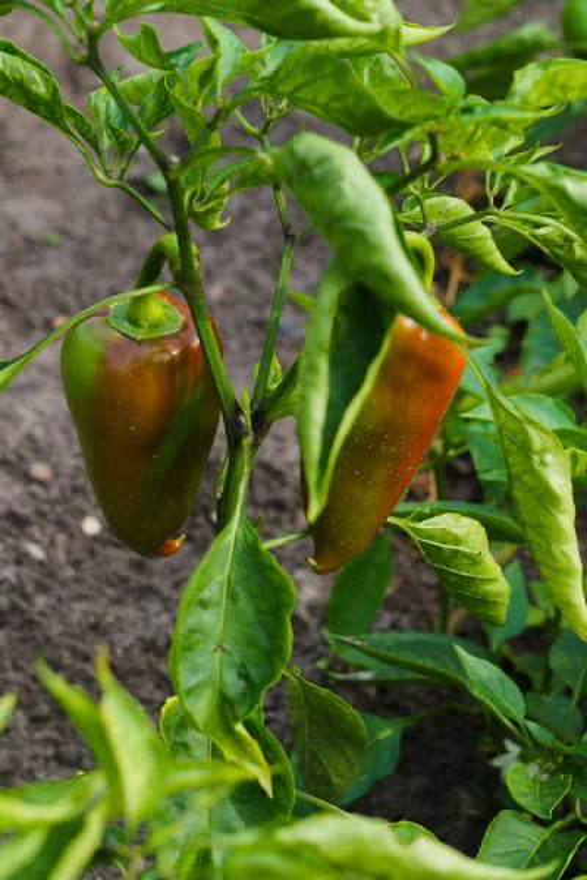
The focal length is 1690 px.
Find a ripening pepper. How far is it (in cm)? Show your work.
Location: (386, 439)
Edge pixels: (325, 574), (445, 313)
Size in pixels = sqrt((445 - 325)**2 + (574 - 313)**2) = 287 px
True size ~ 10.7 cm
Distance from the camera = focal length * true size / size in pixels = 1690 * 10.7 / 287 = 63.0 cm
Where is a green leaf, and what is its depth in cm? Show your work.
Location: (231, 638)
Edge pixels: (225, 756), (242, 515)
Size in pixels = sqrt((242 - 225)**2 + (756 - 515)**2) = 242 px
True size ~ 8.3 cm
Distance from the camera = focal length * true size / size in pixels = 1690 * 8.3 / 242 = 58.0 cm
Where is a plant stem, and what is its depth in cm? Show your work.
Location: (184, 250)
Edge pixels: (96, 33), (239, 434)
Size in pixels = sqrt((239 - 96)**2 + (434 - 33)**2) = 426 px
True size ~ 15.8 cm
Distance from the camera = focal length * true size / size in pixels = 1690 * 15.8 / 426 = 62.7 cm
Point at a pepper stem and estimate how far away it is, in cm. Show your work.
Location: (423, 255)
Edge pixels: (414, 232), (430, 292)
Size in pixels = sqrt((430 - 414)**2 + (292 - 232)**2) = 62 px
True size ~ 2.3 cm
Distance from the camera = focal length * true size / size in pixels = 1690 * 2.3 / 62 = 62.7 cm
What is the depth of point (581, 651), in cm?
82.5
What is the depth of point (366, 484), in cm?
63.7
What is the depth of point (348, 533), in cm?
65.5
